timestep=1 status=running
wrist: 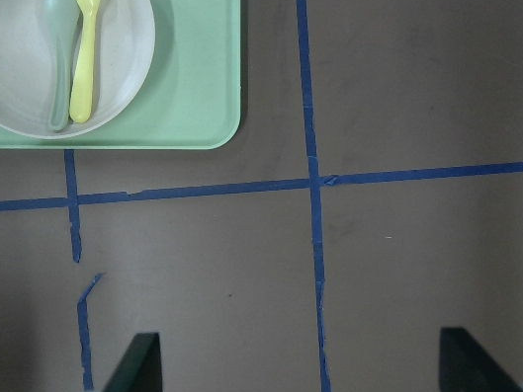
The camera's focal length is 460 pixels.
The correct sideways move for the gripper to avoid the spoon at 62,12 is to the right.
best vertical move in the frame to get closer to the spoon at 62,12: up
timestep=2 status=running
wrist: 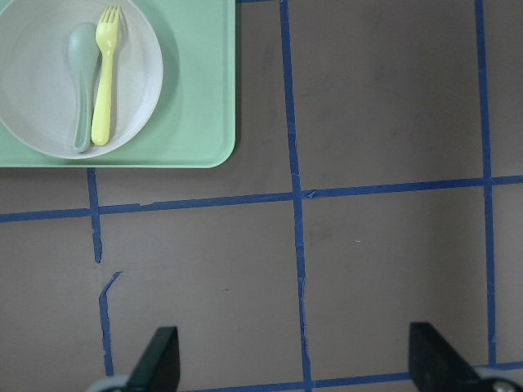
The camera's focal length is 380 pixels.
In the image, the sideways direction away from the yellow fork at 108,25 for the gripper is right.
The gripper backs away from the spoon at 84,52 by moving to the right.
